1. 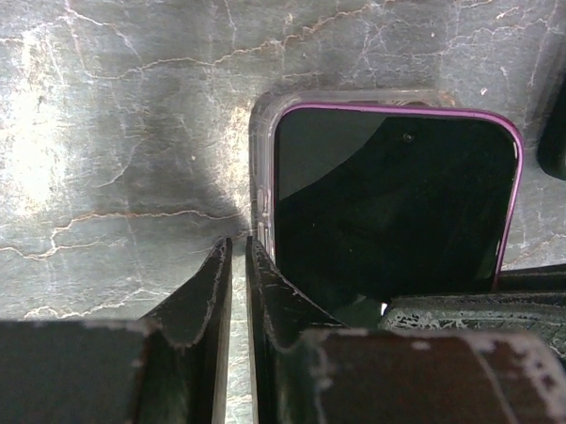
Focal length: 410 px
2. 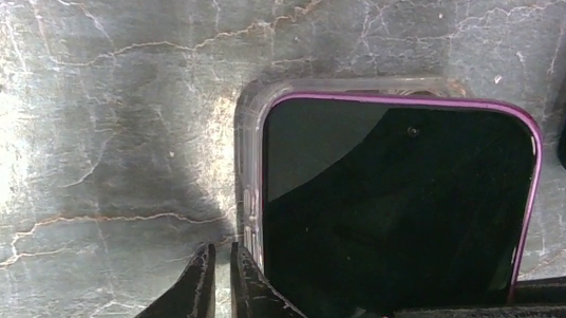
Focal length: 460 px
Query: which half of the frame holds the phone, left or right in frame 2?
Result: right
